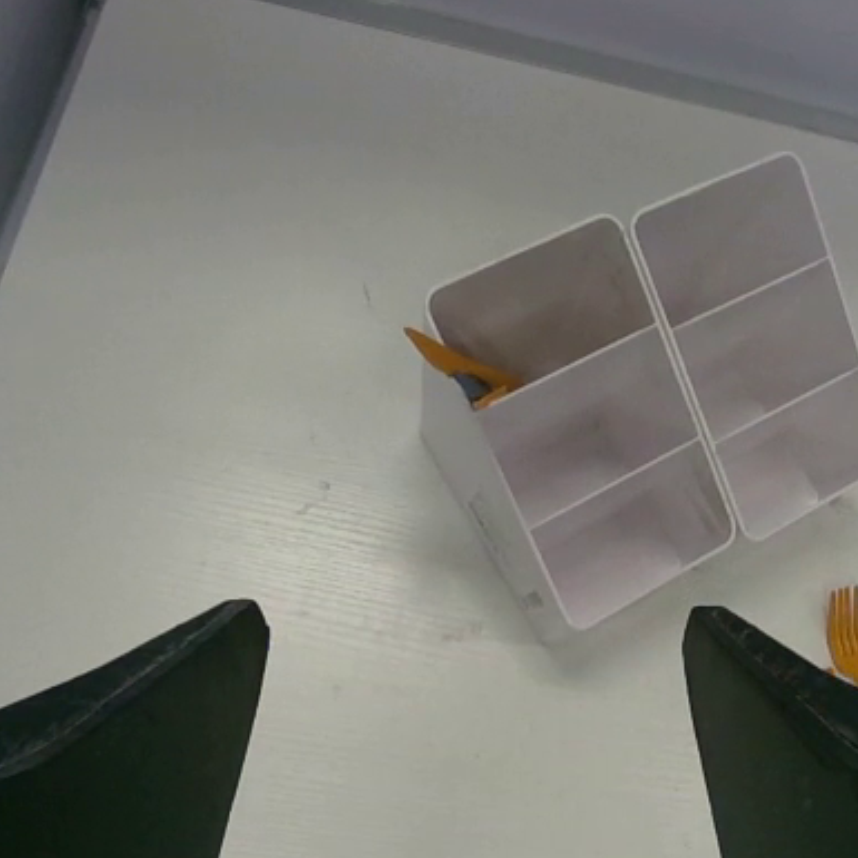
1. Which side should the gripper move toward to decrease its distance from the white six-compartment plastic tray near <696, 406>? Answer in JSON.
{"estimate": "right"}
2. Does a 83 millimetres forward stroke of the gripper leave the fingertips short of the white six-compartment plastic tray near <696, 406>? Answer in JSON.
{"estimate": true}
